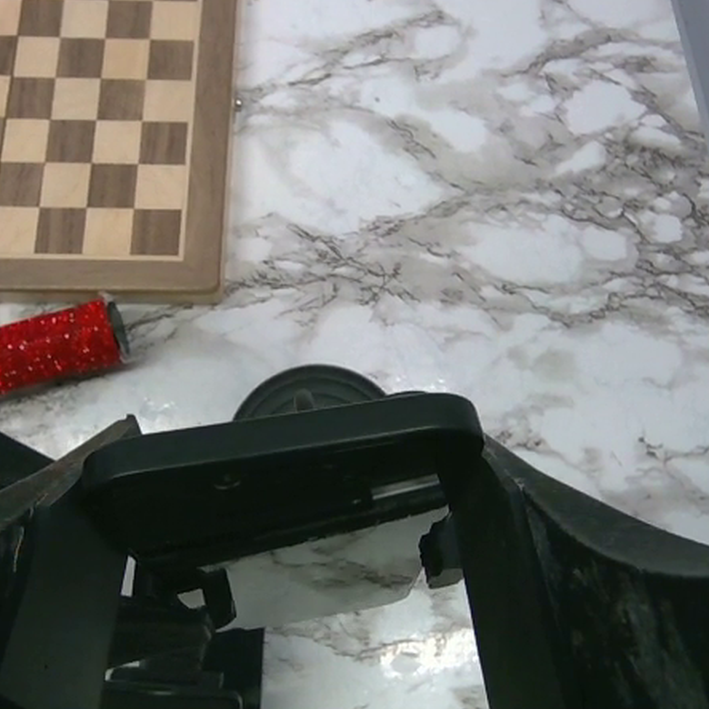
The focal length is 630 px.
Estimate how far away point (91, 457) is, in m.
0.107
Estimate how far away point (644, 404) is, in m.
0.395
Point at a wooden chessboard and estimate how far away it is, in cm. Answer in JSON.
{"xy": [18, 125], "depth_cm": 40.3}
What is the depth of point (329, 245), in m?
0.415
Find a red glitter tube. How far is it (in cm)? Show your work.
Pixel: (82, 340)
Endpoints: (2, 328), (19, 388)
Apparent size = √((19 − 2)² + (388 − 328)²) = 62 px
Real size ≈ 3.6 cm
Distance = focal length × real size / apparent size = 630 × 3.6 / 62 = 36.6 cm
